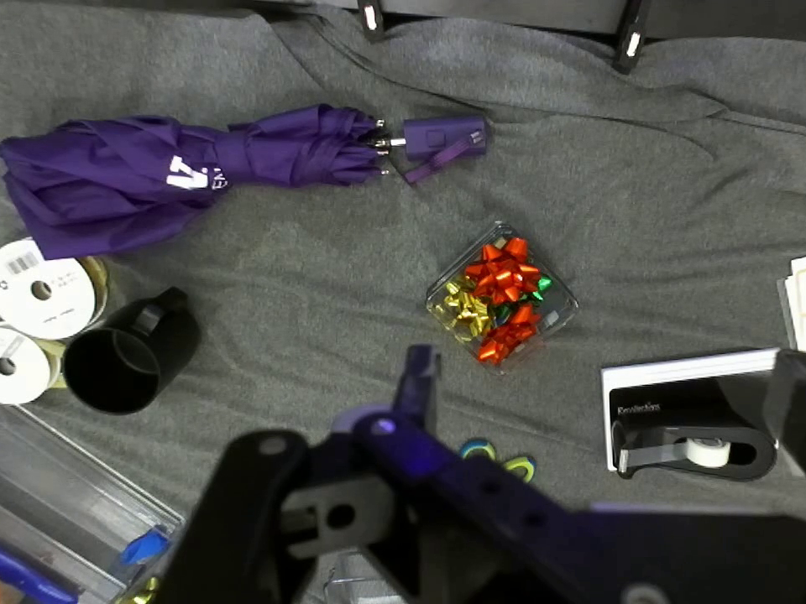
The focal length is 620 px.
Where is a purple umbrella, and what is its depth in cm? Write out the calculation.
Location: (113, 179)
Edges: (10, 196), (380, 155)
Apparent size = sqrt((380 - 10)^2 + (196 - 155)^2) = 372 px
Real size ≈ 30.5 cm
Distance = focal length * real size / apparent size = 620 * 30.5 / 372 = 50.8 cm
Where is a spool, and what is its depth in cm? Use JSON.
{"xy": [13, 361], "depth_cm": 61.6}
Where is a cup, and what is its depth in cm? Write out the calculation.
Location: (124, 357)
Edges: (111, 315), (159, 392)
Apparent size = sqrt((159 - 111)^2 + (392 - 315)^2) = 91 px
Real size ≈ 8.5 cm
Distance = focal length * real size / apparent size = 620 * 8.5 / 91 = 57.9 cm
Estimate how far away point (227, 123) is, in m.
0.566
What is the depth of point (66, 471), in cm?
67.3
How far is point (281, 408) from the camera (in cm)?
66.4
